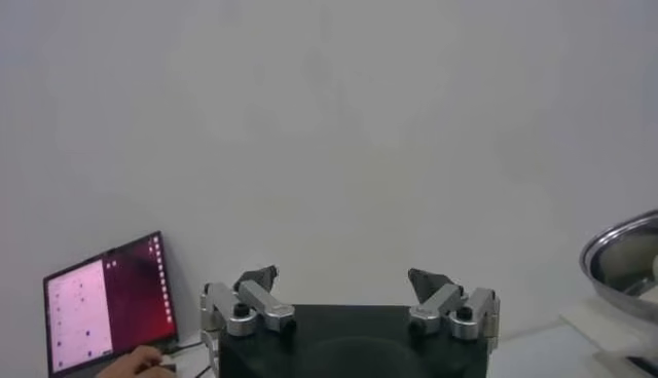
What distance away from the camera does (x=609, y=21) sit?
551 mm

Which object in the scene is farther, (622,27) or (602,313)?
(622,27)

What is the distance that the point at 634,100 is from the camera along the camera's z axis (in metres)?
0.558

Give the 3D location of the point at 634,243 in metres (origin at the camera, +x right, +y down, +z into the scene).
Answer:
(0.372, 0.065, 0.409)

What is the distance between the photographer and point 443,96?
63.5 cm

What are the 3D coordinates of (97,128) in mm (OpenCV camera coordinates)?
(-569, -150, 816)

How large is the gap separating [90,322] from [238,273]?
38.4cm

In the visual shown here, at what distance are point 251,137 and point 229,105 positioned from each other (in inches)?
3.37

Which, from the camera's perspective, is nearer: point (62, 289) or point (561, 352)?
point (561, 352)

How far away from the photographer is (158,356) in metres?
0.521

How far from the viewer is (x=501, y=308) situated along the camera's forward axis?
644mm

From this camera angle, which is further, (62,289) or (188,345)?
(62,289)

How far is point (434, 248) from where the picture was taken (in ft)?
2.181

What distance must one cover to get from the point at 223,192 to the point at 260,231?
0.122m

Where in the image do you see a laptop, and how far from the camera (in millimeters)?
(108,302), 790 millimeters

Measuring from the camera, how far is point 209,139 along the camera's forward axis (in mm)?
754

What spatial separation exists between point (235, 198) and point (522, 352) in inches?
24.81

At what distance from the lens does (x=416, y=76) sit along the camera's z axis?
642 millimetres
